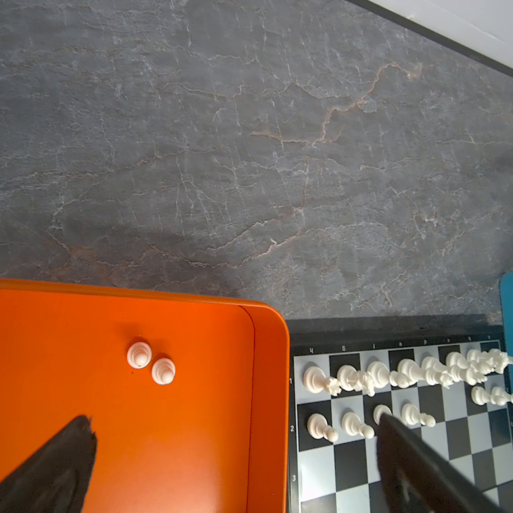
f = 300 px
Viewed in portrait after an anticlockwise quarter-turn, does the board seen at (334, 487) lie toward the bottom or top? Answer: top
Suppose the arm on whichever side of the frame is closer handles the board seen at (334, 487). Is that the right-side arm? Answer: yes
